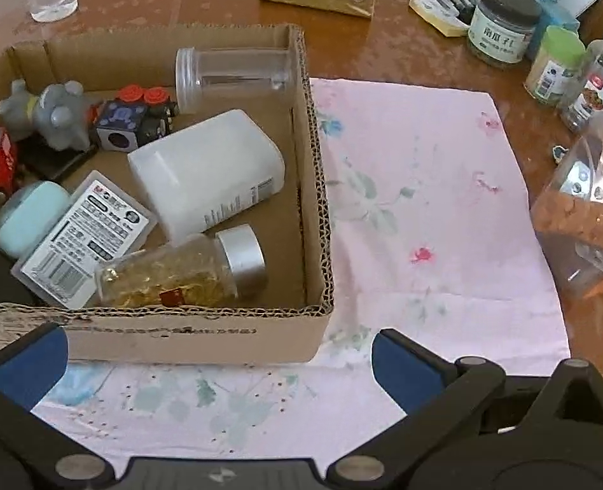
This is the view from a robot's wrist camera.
Q: Compute the depth of the grey elephant toy near 56,112 in camera coordinates. In cm, please.
A: ~29.1cm
Q: The white container near 206,172 and point 376,22: which one is nearer to the camera?
A: The white container near 206,172
Q: How much more depth does the pink floral cloth near 429,198 have than the teal case near 31,217? In cm, please.
A: ~9.3cm
Q: Does point 405,256 or point 361,403 sit farther from the camera?
A: Point 405,256
Q: dist the pink floral cloth near 429,198 to the teal case near 31,217? In cm, please.
A: ~28.9cm
